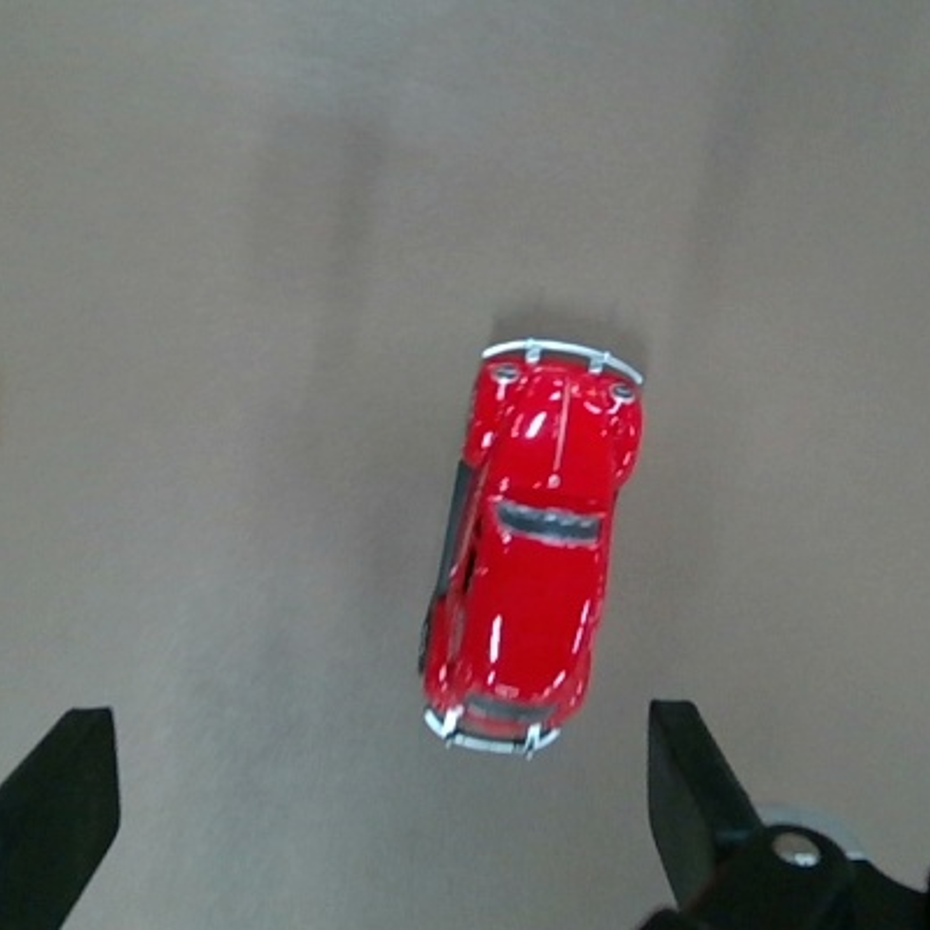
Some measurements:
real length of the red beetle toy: 117mm.
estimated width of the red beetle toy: 46mm.
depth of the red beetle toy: 235mm.
